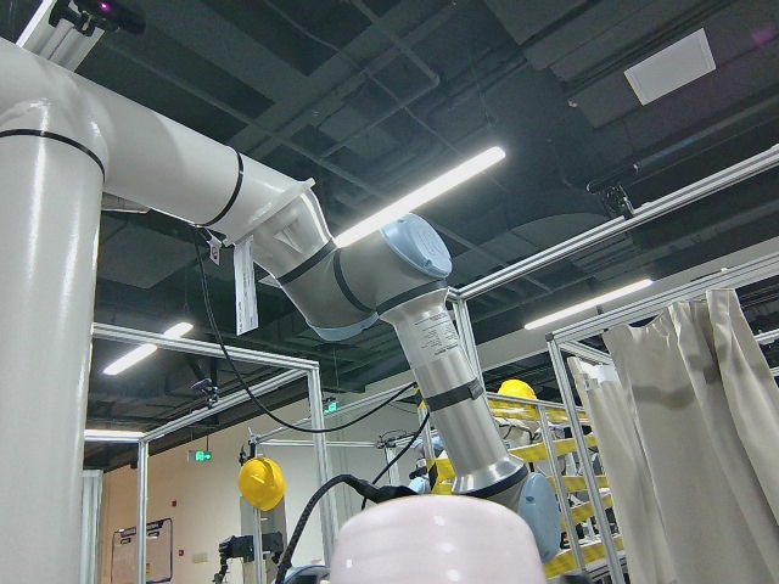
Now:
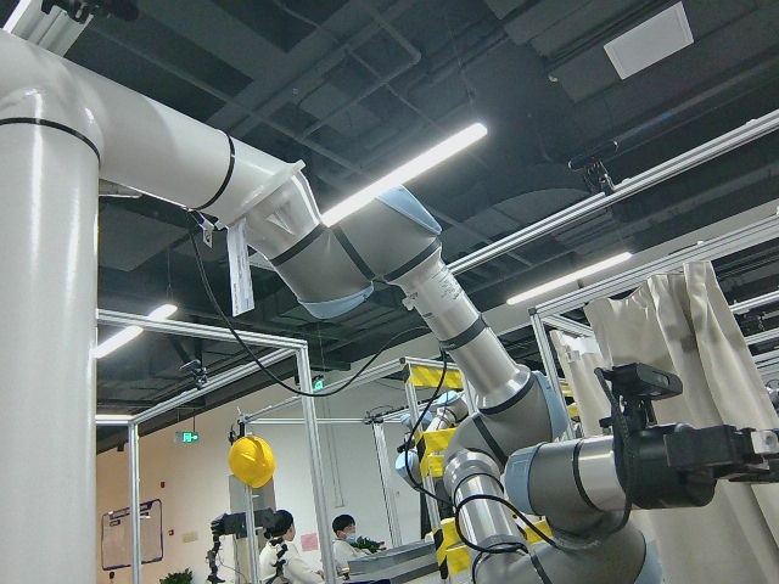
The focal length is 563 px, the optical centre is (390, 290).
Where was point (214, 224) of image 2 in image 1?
[222, 241]
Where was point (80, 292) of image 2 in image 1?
[77, 304]
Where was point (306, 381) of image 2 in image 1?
[316, 403]
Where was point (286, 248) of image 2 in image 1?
[293, 267]
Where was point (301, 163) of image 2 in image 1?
[311, 181]
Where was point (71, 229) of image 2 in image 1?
[69, 242]
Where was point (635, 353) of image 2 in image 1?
[656, 382]
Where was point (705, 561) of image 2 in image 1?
out of view
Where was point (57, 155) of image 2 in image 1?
[60, 167]
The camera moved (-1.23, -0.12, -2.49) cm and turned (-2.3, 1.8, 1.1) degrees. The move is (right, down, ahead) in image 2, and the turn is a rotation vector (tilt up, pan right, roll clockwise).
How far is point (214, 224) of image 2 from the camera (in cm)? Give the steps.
Match in image 1: (222, 241)
Lens distortion: small
Corrected for the turn = (222, 241) rotated by (2.3, -1.8, -1.1) degrees = (201, 221)
Shift in x = 201 - 214 = -13 px
Pixels from centre = 201 - 390 = -189 px
Depth = (focal length · move right - pixels from centre · move ahead) / shift = (563 · (-1.23) - (-189) · (-2.49)) / (-13) = (-692.49 - 470.61) / (-13) = -1163.1 / (-13) = 89.5 cm
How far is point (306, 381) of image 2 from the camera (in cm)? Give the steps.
Match in image 1: (316, 403)
Lens distortion: small
Corrected for the turn = (316, 403) rotated by (2.3, -1.8, -1.1) degrees = (300, 382)
Shift in x = 300 - 306 = -6 px, too small to triangulate
Depth ≈ 194.7 cm
